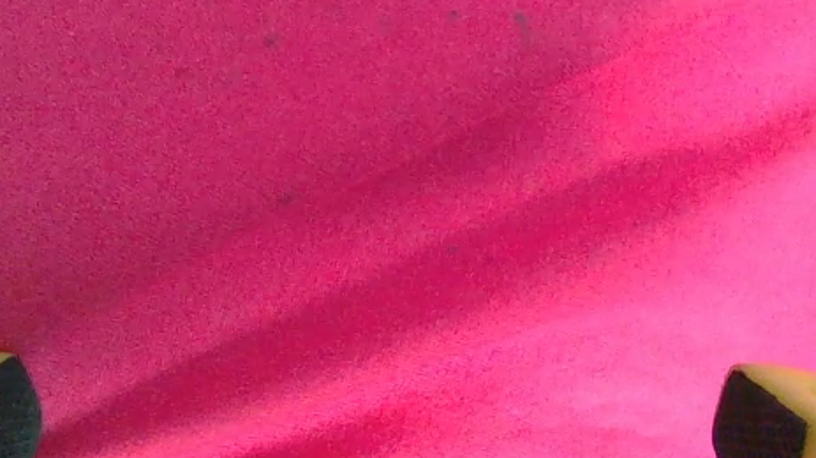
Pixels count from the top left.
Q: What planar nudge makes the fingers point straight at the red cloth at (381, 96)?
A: 0.2 cm to the right, 3.1 cm up
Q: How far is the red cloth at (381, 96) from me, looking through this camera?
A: 10.8 cm
